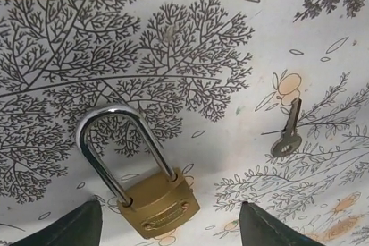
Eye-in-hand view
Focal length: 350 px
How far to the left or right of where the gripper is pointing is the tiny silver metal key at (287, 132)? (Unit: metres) right by 0.053 metres
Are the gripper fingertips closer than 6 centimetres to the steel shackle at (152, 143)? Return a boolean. true
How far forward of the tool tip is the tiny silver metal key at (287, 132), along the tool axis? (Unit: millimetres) around 31 millimetres
